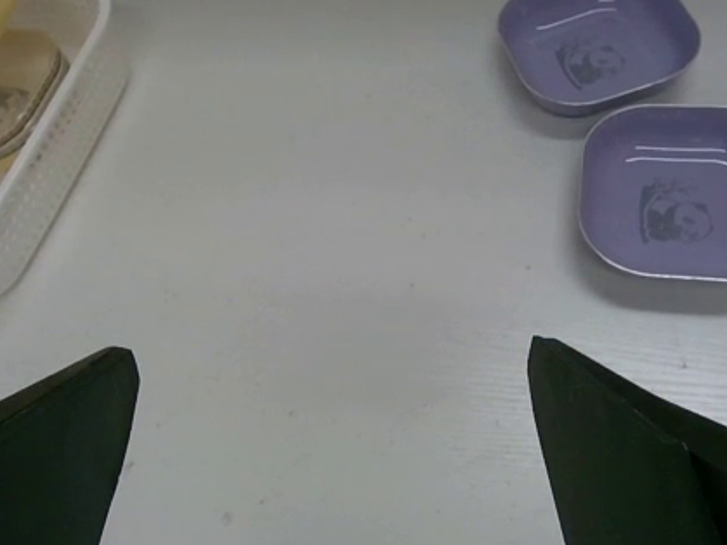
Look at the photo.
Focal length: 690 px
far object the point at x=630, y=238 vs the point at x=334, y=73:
the point at x=334, y=73
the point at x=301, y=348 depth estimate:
513 mm
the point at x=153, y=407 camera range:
517 mm
